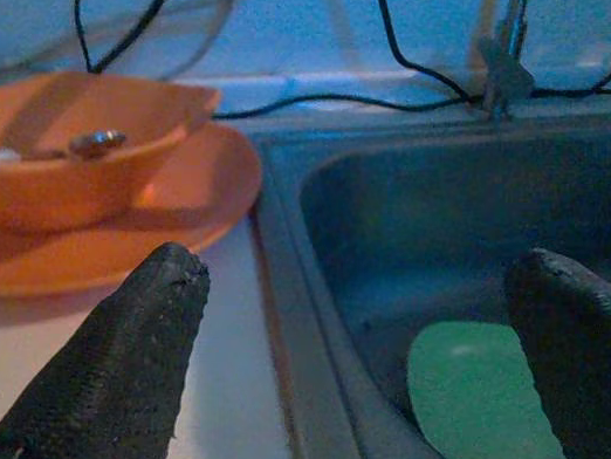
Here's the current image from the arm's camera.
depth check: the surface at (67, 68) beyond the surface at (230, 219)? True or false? true
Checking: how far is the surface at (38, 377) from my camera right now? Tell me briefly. Around 6.4 centimeters.
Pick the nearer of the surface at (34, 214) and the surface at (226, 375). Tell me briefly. That's the surface at (226, 375).
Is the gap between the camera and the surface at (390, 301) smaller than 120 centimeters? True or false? true
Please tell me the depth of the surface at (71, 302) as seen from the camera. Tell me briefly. That's 22.2 centimeters.
